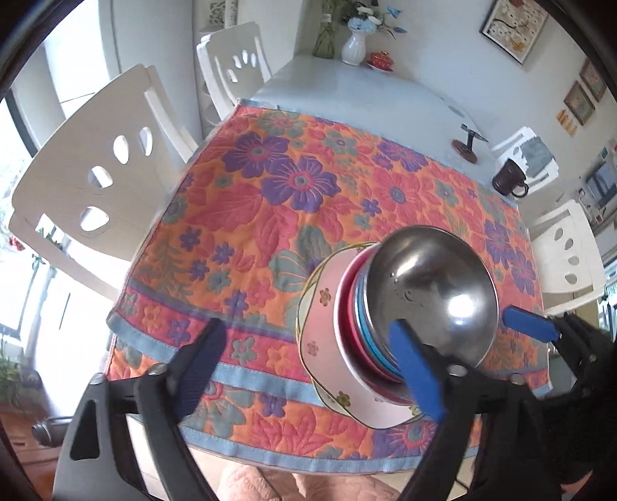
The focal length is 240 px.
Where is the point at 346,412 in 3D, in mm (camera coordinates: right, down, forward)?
(36, 135, 172)

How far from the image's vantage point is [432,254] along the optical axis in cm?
18.1

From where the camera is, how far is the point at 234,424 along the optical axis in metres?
0.190

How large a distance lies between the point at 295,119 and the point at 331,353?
0.427 metres

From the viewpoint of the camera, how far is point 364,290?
0.143m

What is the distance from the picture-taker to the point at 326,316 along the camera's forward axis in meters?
0.212

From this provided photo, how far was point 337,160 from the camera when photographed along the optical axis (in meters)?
0.370

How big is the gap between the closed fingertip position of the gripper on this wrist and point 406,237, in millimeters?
102

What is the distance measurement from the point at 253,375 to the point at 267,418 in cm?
4.9

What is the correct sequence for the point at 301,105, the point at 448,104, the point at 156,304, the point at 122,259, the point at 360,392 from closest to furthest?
the point at 360,392
the point at 156,304
the point at 122,259
the point at 301,105
the point at 448,104

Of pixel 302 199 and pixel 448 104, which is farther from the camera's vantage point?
pixel 448 104

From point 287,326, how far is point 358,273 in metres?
0.113

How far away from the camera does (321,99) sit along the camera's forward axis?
49.2 centimetres

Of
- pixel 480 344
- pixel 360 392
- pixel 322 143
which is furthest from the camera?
pixel 322 143

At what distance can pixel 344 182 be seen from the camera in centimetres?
35.0

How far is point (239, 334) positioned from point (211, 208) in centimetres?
16.6

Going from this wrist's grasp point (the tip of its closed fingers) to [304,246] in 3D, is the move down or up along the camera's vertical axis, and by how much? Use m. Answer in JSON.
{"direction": "up", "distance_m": 0.048}

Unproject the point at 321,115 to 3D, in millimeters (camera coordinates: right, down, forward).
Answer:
(33, -310, 448)

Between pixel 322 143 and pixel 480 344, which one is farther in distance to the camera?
pixel 322 143

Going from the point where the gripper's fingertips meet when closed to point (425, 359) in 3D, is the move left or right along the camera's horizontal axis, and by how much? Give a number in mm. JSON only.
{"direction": "right", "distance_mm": 47}

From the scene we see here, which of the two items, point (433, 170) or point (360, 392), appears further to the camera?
point (433, 170)

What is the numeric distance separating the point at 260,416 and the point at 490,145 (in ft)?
4.497

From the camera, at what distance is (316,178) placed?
13.44 inches

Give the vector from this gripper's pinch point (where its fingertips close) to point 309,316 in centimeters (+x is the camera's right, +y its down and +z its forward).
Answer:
(0.3, 1.8, 7.6)

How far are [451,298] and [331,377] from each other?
0.414 ft

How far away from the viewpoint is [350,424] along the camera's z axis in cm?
20.4

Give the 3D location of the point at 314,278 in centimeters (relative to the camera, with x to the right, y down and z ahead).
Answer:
(0.9, 2.0, 23.2)
